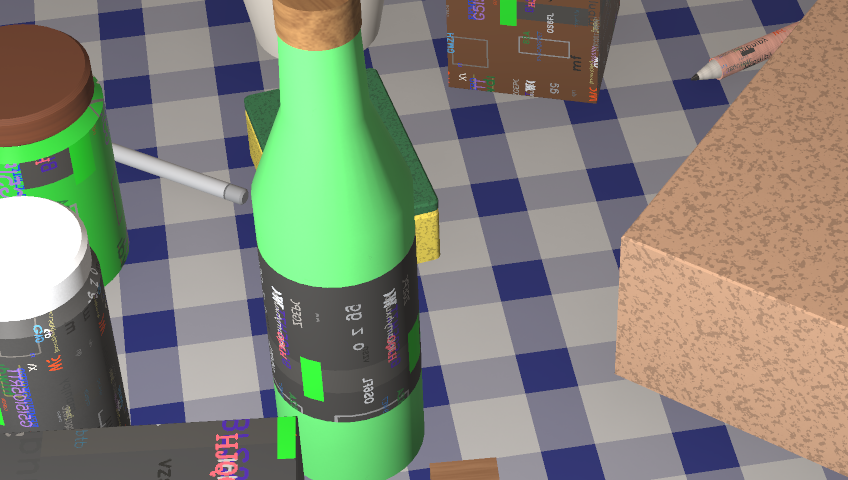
How far does the spot at (575, 46) lie from the point of view of this shot in mm? Answer in a sentence.
Answer:
The distance between the lens and the spot at (575, 46) is 994mm.
Please give distance of the spot at (307, 302) from the pen at (180, 174). Report lengths in mm. Answer in a sentence.
Answer:
A straight line from the spot at (307, 302) to the pen at (180, 174) would be 220mm long.
Hey, which is nearer the camera, the bottle at (338, 254) or the pen at (180, 174)? Answer in a sentence.
Answer:
Between the bottle at (338, 254) and the pen at (180, 174), the one that comes first in depth is the bottle.
For the log: distance between the bottle at (338, 254) and the spot at (265, 332) in mm? Answer in a sentence.
Answer:
The straight-line distance between the bottle at (338, 254) and the spot at (265, 332) is 164mm.
As seen in the photo, which lies farther from the camera: the spot at (265, 332) or the spot at (307, 302)? Answer in a sentence.
Answer:
As for the spot at (265, 332) and the spot at (307, 302), the farther away is the spot at (265, 332).
What's the z-distance of the spot at (406, 257) from the camera in mm? Tell me briefly.
Answer:
The spot at (406, 257) appears at a camera distance of 782mm.
